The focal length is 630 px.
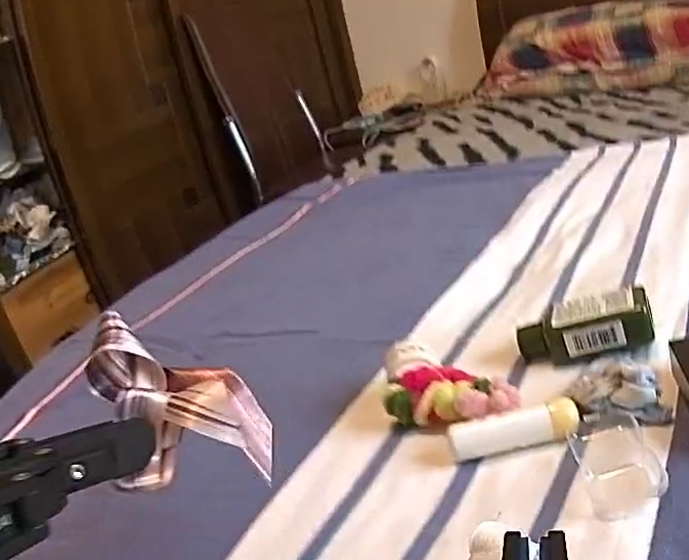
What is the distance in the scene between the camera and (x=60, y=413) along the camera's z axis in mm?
565

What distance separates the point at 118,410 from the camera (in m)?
0.228

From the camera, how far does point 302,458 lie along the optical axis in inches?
14.08

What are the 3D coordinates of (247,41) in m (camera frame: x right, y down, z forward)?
(-0.335, -0.738, 1.860)

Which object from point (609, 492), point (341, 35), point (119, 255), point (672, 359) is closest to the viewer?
point (609, 492)

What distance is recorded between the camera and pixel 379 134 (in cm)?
183.9

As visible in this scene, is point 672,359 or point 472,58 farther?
point 472,58

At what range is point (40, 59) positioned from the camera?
1.354 m

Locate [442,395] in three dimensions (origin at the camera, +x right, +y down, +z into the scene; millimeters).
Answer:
(53, 62, 333)

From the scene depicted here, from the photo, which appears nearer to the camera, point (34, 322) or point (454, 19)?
point (34, 322)

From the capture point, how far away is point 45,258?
1.488 metres

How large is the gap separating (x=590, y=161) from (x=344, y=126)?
131.9 centimetres

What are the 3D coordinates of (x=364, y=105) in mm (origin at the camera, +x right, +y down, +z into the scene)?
(48, -629, 2241)

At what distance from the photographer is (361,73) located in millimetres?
2305

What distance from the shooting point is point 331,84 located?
7.419 ft

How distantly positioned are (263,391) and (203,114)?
1.457 metres

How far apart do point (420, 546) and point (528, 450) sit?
77 mm

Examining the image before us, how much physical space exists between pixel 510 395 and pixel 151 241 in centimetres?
148.1

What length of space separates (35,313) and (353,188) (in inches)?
35.21

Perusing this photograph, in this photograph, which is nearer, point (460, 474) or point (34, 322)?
point (460, 474)

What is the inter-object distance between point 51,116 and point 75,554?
131.2cm

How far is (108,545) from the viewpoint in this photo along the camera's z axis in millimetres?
348

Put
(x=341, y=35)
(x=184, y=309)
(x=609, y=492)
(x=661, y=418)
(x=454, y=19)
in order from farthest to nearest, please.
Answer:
(x=341, y=35), (x=454, y=19), (x=184, y=309), (x=661, y=418), (x=609, y=492)
